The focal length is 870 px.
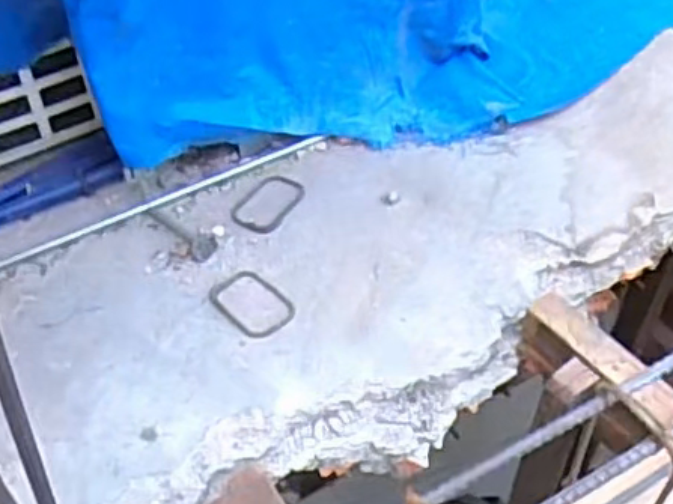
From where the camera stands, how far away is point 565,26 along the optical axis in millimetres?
1754

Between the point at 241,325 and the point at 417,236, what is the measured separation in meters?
0.318

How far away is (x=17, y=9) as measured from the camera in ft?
4.354

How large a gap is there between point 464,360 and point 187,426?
39.2 centimetres

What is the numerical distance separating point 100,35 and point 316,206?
1.424ft

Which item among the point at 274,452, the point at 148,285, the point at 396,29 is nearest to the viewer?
the point at 274,452

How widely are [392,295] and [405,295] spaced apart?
20 mm

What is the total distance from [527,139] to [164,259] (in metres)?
0.657

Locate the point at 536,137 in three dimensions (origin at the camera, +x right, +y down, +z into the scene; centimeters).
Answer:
(34.7, -19.8, 152.4)

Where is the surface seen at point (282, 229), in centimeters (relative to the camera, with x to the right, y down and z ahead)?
(-8.7, -3.6, 138.8)

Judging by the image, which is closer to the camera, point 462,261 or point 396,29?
point 462,261

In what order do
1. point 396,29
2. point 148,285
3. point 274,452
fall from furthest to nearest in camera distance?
point 396,29
point 148,285
point 274,452

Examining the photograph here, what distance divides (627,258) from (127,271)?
2.567ft

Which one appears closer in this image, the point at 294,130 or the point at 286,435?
the point at 286,435

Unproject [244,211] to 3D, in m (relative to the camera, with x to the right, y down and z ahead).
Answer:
(-0.150, -0.066, 1.418)

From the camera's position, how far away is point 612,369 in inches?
44.66

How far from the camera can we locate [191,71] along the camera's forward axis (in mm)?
1342

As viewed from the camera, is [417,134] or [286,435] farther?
[417,134]

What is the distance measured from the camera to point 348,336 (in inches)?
48.87

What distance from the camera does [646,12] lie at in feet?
5.817

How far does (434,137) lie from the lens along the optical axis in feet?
4.976

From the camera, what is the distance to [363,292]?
129.6 centimetres

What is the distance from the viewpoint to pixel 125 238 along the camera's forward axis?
1.389 meters
